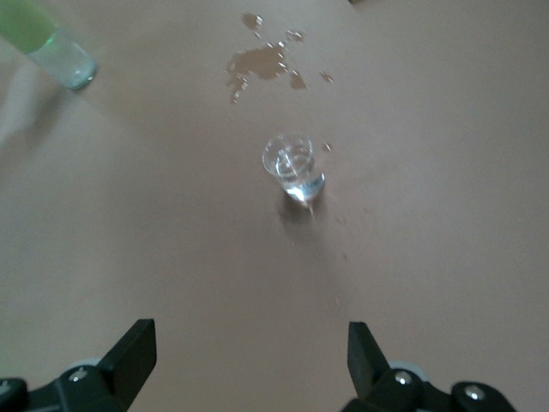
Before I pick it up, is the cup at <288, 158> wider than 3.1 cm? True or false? True
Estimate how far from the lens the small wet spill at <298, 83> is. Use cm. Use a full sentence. Relative to the camera, the small wet spill at <298, 83> sits at a depth of 41.6 cm.
